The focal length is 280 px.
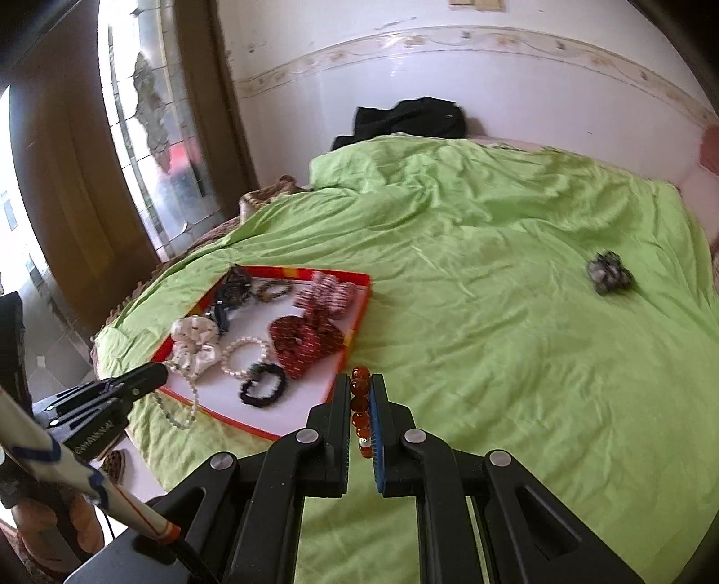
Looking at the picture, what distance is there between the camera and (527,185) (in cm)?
45.0

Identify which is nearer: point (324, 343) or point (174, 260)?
point (324, 343)

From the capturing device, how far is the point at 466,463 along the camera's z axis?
6.4cm

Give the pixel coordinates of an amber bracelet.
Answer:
(359, 404)

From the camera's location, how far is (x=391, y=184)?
0.618m

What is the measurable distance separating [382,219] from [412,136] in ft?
0.890

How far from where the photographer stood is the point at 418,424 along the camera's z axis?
0.251 metres

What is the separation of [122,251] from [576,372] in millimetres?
1262

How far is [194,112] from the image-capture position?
2.529 feet

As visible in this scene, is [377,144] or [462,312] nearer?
[462,312]

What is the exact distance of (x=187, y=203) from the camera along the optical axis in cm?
92.6

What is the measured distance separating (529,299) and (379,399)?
0.365 m

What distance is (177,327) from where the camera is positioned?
1.027 ft

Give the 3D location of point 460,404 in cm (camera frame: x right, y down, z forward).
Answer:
(10.9, 9.7, 25.8)

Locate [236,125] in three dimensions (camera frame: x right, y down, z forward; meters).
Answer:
(-0.535, -0.831, 0.954)

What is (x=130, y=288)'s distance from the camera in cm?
79.4

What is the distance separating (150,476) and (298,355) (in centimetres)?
26.1

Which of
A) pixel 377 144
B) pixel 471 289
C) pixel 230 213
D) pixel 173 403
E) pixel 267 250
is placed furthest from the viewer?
pixel 230 213
